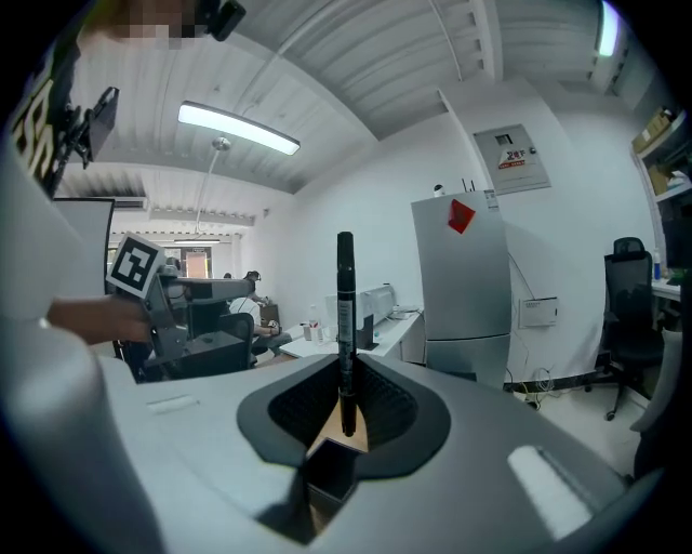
| nearest to cam (pixel <429, 266>|pixel <301, 152>) | pixel <429, 266> |
| range pixel <301, 152> to pixel <360, 199> | 43.6 inches |
| measured depth of pixel <457, 236> | 30.3 inches |
| pixel <318, 348> depth (from camera) | 31.0 inches |
| camera depth of pixel <360, 199> | 70.0 inches |
| pixel <447, 333> camera range | 31.9 inches |
| depth of pixel <482, 200> | 27.2 inches |
